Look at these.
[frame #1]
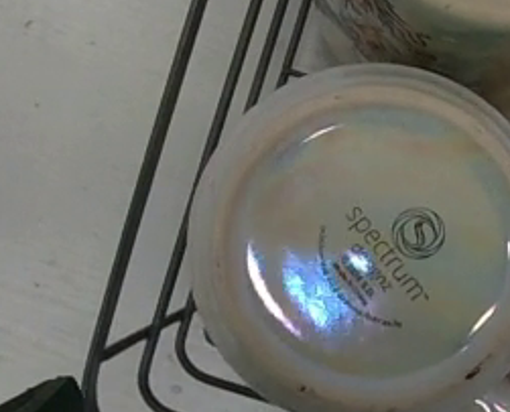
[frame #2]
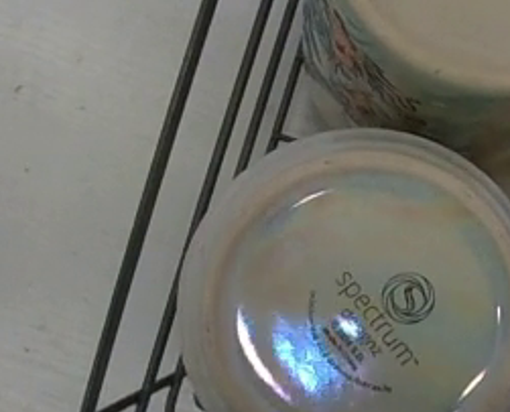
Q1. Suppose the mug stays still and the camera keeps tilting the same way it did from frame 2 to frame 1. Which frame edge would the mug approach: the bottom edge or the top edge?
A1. the top edge

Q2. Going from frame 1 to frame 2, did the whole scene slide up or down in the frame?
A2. down

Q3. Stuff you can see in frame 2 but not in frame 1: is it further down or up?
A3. up

